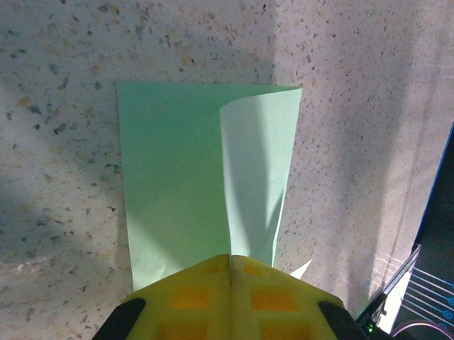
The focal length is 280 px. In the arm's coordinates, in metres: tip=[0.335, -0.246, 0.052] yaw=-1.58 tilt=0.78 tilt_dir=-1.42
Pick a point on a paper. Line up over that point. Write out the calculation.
Paper: pixel (206, 189)
Going straight down, the gripper lands at: (166, 224)
Gap right in the picture ≈ 0.022 m
Gap up in the picture ≈ 0.010 m
Picture right, in the arm's axes = (cos(yaw), sin(yaw)) = (cos(-1.58), sin(-1.58)) = (-0.009, -1.000)
Picture up, in the arm's axes = (-sin(yaw), cos(yaw)) = (1.000, -0.009)
Move = gap right × picture right + gap up × picture up = 0.022 × (-0.009, -1.000) + 0.010 × (1.000, -0.009) = (0.010, -0.022) m
Target = tip + move = (0.335, -0.246) + (0.010, -0.022) = (0.345, -0.268) m
Distance to move = √(0.010² + (-0.022)²) = 0.024 m
Lined up to begin with (within 0.02 m)? 0.024 ≥ 0.02, so no
